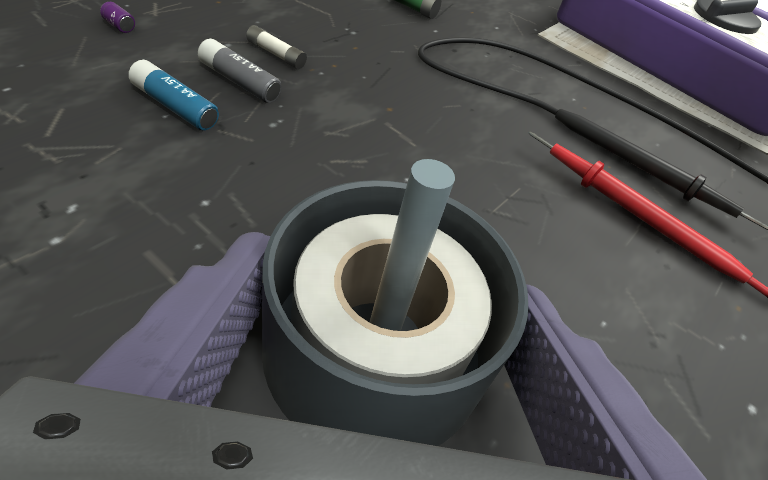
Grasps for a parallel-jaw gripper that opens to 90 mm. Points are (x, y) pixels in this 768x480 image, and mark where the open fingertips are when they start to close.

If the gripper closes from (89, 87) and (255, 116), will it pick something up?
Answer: No

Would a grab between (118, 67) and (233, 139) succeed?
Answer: Yes

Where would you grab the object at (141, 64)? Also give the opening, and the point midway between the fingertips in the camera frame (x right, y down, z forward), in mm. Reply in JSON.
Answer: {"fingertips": [[143, 117], [199, 88]], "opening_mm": 35, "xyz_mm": [-103, -67, 262]}

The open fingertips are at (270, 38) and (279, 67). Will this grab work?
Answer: No

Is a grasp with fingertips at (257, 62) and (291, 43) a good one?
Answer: Yes

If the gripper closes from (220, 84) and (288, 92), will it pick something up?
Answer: No

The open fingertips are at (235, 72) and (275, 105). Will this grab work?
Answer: No

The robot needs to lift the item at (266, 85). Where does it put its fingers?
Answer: [[195, 51], [278, 107]]

